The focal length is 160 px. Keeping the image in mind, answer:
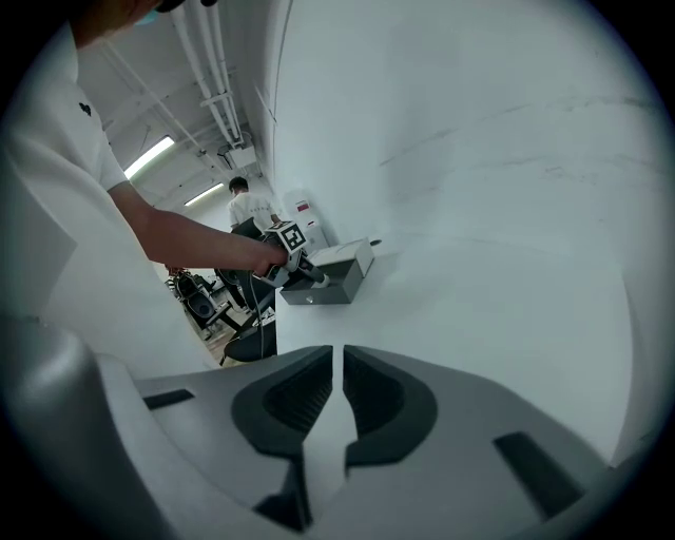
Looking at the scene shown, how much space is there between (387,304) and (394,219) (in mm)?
485

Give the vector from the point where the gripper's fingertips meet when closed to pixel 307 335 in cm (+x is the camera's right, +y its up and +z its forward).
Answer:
(-5.6, -8.0, 19.6)

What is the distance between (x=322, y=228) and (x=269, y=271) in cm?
125.0

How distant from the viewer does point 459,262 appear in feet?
1.019

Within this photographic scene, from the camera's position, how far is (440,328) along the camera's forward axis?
0.205 m

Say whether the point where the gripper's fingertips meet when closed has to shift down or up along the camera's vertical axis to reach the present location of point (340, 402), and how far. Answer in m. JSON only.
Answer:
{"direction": "down", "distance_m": 0.115}

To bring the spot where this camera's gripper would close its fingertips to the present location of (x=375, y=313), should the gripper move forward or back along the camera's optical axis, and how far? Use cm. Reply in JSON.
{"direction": "forward", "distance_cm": 18.0}

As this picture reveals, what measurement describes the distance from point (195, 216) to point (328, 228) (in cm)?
385.1

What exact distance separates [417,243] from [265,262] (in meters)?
0.450

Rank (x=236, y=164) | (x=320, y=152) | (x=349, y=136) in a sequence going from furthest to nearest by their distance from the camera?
(x=236, y=164)
(x=320, y=152)
(x=349, y=136)

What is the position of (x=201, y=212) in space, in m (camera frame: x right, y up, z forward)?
(-3.321, 1.378, 3.055)

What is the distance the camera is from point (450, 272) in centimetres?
29.5

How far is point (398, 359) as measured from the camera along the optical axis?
81mm

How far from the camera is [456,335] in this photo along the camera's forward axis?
183mm

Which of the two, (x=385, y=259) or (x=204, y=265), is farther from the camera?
(x=385, y=259)

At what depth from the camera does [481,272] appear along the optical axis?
0.831ft

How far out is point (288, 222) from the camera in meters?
0.379

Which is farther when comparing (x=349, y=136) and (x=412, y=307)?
(x=349, y=136)

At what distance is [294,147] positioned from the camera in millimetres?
1139

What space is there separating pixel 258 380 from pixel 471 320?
26.7 cm

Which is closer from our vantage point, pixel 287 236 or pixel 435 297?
pixel 435 297

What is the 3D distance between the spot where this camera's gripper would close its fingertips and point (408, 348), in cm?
15.4

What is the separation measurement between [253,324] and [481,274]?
116.1cm

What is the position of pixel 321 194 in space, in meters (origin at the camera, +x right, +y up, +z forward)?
(-0.142, 0.596, 1.200)

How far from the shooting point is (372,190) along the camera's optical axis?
682 mm

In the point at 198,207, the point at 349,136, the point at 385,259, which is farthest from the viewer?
the point at 198,207

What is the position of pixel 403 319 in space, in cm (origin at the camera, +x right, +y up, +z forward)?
(10.8, -8.3, 25.0)
